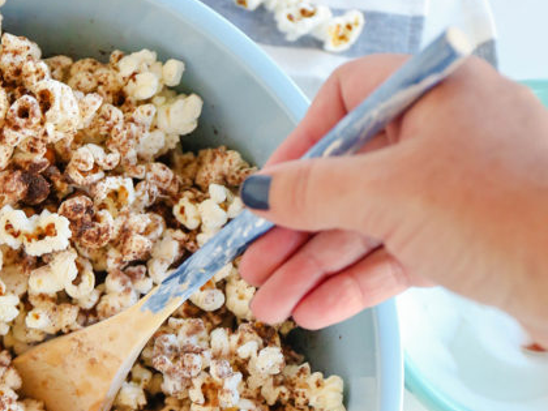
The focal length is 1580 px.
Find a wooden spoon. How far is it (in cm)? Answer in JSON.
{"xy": [123, 335], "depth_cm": 62.4}
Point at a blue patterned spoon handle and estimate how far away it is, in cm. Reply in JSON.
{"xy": [329, 144], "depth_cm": 53.3}
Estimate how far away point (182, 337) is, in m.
0.64
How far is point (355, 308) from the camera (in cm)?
60.4
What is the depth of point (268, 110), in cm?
61.8
